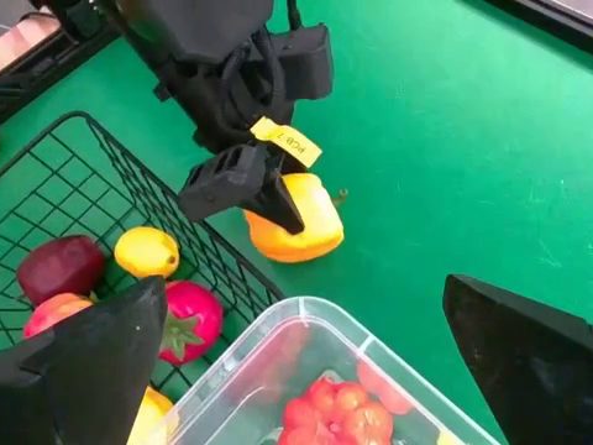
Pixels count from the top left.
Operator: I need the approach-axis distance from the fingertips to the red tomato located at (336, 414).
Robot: approximately 112 millimetres
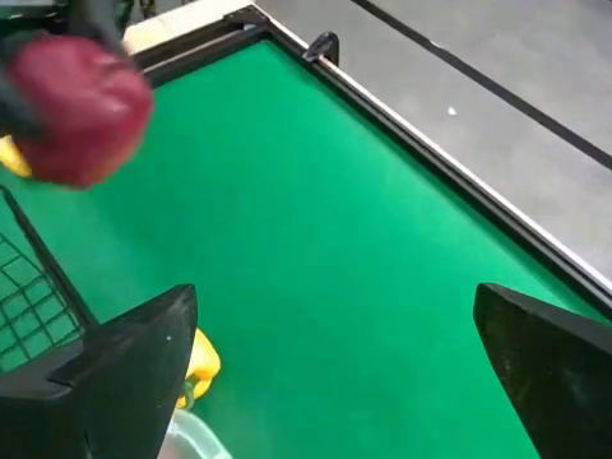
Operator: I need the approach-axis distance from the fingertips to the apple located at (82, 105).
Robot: approximately 97 millimetres
